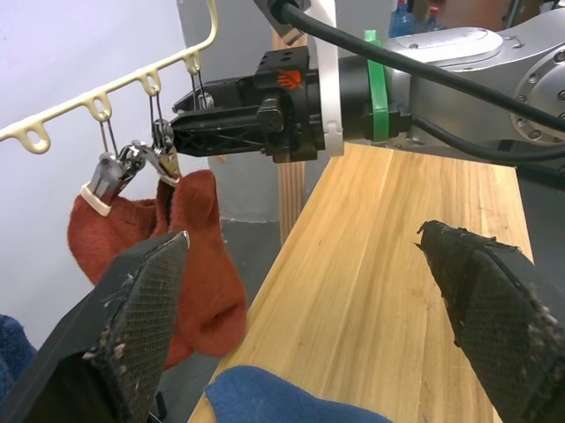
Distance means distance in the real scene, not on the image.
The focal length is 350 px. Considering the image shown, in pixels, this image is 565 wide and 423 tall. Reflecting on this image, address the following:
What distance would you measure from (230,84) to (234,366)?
0.815 ft

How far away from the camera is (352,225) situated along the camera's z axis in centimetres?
46.9

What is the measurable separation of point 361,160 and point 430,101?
1.361ft

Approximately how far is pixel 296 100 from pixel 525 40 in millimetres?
120

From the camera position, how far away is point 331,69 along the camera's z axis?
171 millimetres

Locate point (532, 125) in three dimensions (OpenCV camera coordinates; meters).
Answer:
(0.129, -0.042, 0.175)

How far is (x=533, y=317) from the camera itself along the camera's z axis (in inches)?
2.41

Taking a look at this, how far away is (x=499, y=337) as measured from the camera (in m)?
0.070

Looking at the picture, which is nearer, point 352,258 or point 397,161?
point 352,258

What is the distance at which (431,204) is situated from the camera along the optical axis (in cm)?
48.7

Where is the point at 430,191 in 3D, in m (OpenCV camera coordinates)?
(0.220, -0.024, 0.509)

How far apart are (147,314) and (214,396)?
0.266m

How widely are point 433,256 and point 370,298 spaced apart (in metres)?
0.292

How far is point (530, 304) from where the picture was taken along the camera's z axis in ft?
0.205

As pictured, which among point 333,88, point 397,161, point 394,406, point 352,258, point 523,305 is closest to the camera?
point 523,305

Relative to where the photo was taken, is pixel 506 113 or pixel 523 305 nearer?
pixel 523 305

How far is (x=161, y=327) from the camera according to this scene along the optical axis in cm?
8.0

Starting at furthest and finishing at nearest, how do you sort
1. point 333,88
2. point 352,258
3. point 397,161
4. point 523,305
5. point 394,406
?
point 397,161 → point 352,258 → point 394,406 → point 333,88 → point 523,305

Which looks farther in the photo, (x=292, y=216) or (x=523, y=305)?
(x=292, y=216)

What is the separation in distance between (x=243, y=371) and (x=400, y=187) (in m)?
0.349

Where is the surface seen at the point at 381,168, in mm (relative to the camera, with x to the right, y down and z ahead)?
(164, -64, 565)

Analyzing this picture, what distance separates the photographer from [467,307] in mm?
81

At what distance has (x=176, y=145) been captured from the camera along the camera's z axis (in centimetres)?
20.4
